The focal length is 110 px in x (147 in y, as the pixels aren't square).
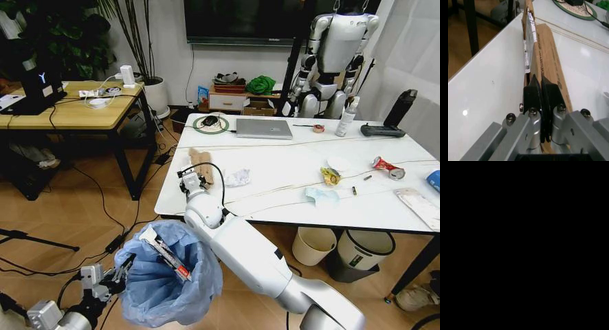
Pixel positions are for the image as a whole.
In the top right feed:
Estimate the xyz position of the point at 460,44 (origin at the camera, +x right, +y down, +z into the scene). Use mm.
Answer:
(-865, -346, 1358)

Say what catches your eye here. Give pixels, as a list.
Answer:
- torn brown cardboard [546, 50]

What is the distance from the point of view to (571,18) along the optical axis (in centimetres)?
41.7

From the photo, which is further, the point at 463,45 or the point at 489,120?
the point at 463,45

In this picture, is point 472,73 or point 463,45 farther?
point 463,45

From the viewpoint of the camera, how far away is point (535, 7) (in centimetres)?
40.7

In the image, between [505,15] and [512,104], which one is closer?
[512,104]

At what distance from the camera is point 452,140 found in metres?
0.13

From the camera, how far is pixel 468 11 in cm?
74.7

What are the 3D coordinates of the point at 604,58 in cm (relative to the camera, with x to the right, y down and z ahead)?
(21.6, -4.6, 30.7)

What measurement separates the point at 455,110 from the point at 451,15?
1995 mm

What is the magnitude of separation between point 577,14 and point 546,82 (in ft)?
1.40

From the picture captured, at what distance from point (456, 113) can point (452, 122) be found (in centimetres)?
1.1

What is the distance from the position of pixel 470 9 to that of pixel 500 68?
731 mm

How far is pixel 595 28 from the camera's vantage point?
41.3 centimetres

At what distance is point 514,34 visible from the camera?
282 millimetres

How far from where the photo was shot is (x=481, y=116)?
15.4 centimetres

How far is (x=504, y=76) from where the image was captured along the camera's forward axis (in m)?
0.20
